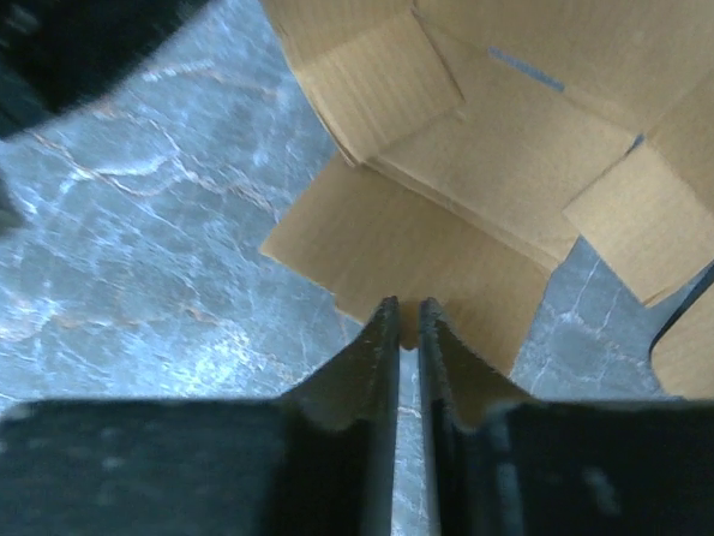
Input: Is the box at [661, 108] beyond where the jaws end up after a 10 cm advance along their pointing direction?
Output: no
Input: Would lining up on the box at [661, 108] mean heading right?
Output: yes
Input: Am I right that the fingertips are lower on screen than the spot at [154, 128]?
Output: yes
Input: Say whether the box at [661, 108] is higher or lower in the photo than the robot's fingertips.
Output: higher
